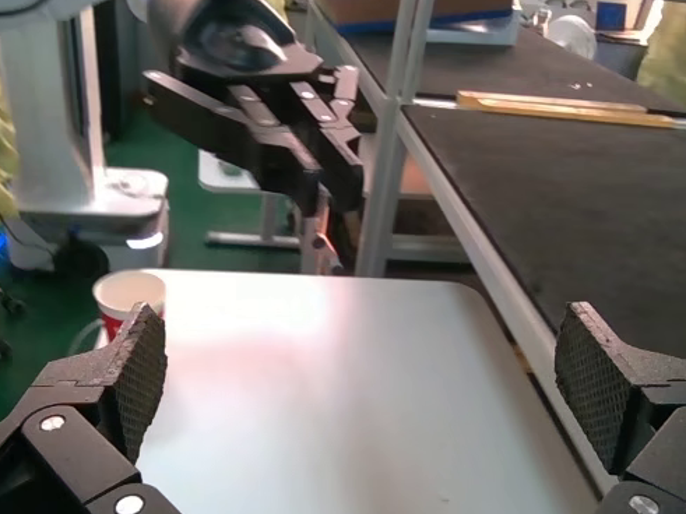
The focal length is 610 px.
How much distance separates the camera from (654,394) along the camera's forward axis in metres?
0.111

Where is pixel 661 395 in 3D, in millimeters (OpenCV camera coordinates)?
(57, 25, 110)

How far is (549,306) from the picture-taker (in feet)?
1.820

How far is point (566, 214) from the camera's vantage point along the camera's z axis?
0.739 meters

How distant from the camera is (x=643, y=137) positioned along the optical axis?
105.2 cm

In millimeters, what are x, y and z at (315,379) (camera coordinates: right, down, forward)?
(-37, 157, 777)

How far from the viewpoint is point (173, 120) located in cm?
28.9

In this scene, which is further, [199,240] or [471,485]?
[199,240]

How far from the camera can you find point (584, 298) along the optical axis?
577mm

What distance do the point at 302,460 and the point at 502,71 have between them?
3.423 feet

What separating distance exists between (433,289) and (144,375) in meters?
0.869

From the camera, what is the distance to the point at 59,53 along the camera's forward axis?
70.64 inches

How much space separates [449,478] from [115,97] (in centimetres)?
323.1

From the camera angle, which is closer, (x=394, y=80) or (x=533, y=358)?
(x=533, y=358)

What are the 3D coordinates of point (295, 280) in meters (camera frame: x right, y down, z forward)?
(-0.077, 0.037, 0.972)

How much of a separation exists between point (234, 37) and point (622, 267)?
1.606 ft

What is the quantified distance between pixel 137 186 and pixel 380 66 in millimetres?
1234

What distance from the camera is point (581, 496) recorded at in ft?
2.143

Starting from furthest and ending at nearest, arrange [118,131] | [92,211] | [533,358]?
[118,131]
[92,211]
[533,358]

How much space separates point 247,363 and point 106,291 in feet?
0.664

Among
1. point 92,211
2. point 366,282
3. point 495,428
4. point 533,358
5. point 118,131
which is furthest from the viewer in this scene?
point 118,131

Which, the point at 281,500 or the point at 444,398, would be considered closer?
the point at 281,500

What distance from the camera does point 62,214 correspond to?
80.48 inches
